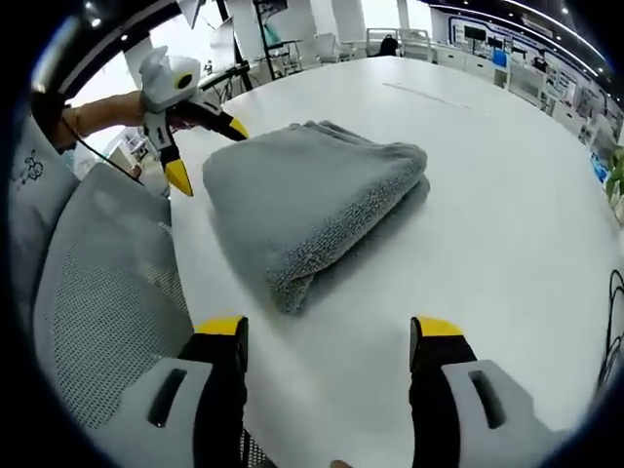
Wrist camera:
| camera depth of pixel <224, 199> (metres) | 0.173 |
| true distance the towel near <312, 201> to pixel <224, 199> (metres) | 0.086 |
| the towel near <312, 201> depth from viewpoint (metres) | 0.146 |
| camera-to-pixel <228, 239> distance (metres) | 0.206 |
| depth of pixel <370, 185> (metres) | 0.143 |
| pixel <370, 185> / pixel <398, 195> distance (metres) | 0.024 |
| lens-to-pixel <386, 223> distance (metres) | 0.185 |
